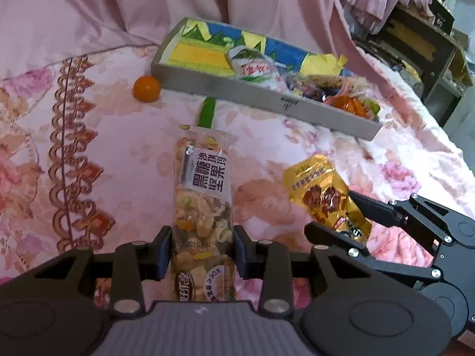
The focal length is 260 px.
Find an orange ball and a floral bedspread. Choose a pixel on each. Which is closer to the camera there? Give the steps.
Orange ball: pixel (147, 88), depth ≈ 28.5 cm
Floral bedspread: pixel (11, 145), depth ≈ 20.2 cm
Comparison: 20.2 < 28.5
Answer: floral bedspread
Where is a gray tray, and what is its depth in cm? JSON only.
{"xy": [269, 96], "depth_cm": 30.9}
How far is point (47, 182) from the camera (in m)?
0.190
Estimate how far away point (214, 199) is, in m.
0.143
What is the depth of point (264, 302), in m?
0.061
